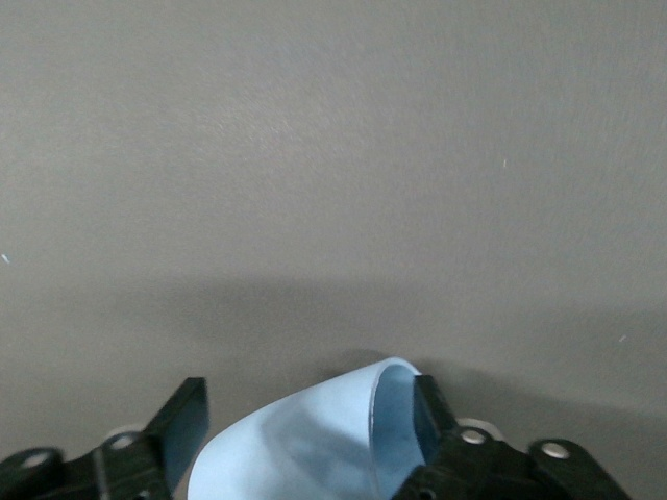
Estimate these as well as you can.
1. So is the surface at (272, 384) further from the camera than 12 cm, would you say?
yes
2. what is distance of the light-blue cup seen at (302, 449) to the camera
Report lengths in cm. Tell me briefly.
Around 14.5 cm.
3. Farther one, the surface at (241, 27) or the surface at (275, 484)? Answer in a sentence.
The surface at (241, 27) sits farther back.
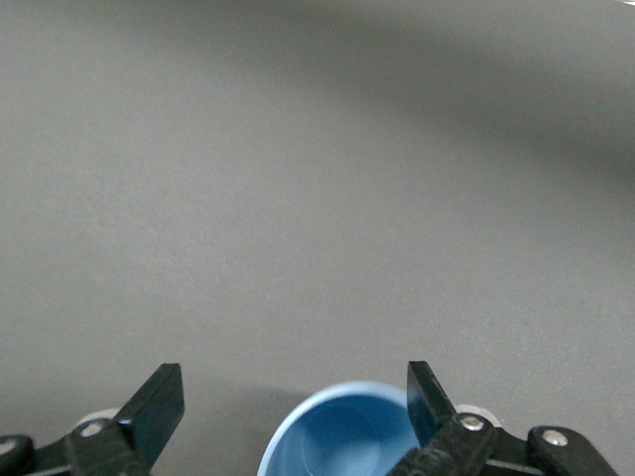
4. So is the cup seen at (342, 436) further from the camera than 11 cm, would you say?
yes
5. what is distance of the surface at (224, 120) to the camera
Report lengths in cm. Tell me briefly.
Around 31.4 cm.
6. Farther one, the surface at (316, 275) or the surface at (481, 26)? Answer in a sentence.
The surface at (481, 26) sits farther back.
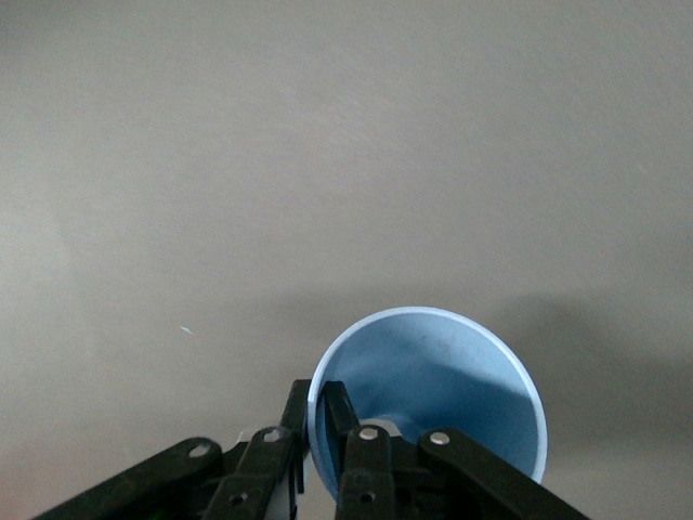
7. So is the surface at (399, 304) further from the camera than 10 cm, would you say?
yes
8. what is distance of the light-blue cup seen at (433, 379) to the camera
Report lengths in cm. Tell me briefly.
Around 18.7 cm.
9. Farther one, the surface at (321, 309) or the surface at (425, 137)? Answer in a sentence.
The surface at (321, 309) sits farther back.
